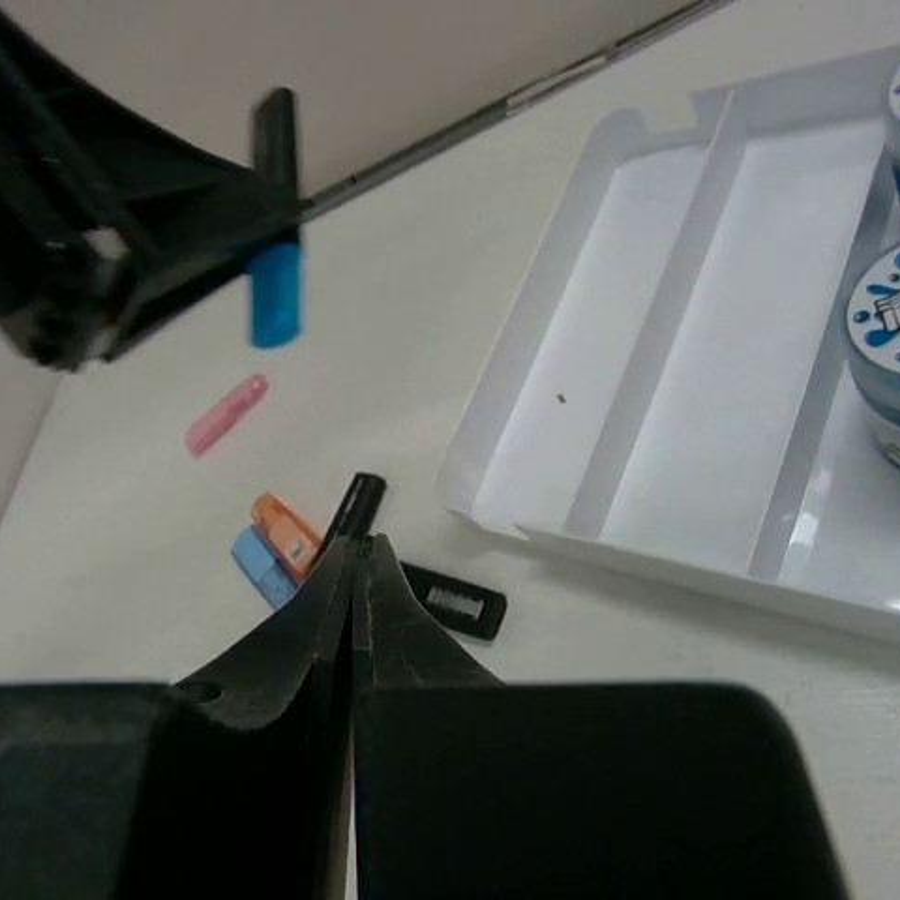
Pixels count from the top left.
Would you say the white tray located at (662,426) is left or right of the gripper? right
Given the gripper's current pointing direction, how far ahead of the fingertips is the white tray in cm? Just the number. 15.6
